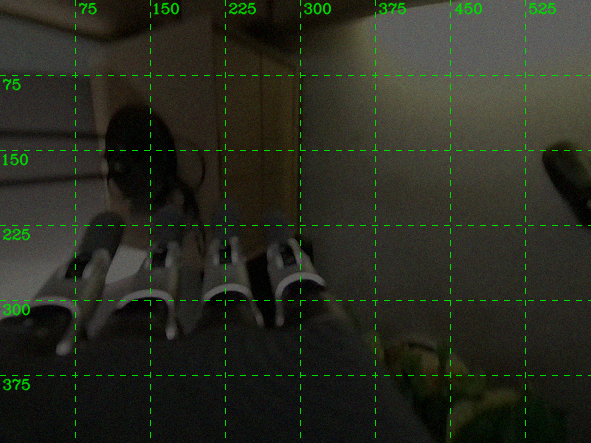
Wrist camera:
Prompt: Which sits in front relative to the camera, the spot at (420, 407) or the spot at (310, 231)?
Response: spot at (420, 407)

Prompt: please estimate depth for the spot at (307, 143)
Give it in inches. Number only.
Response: 23.7

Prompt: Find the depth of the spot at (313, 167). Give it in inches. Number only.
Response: 23.7

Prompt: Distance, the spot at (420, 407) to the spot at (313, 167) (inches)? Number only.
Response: 17.5

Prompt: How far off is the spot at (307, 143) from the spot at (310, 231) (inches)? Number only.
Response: 7.4

